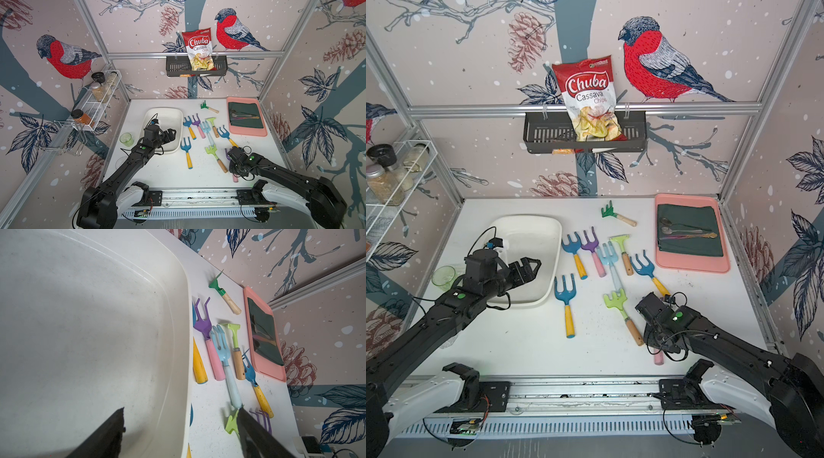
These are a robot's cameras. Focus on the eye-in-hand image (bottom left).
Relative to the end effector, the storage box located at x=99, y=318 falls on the left.
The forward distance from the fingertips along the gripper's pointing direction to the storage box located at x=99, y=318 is 13.9 cm.
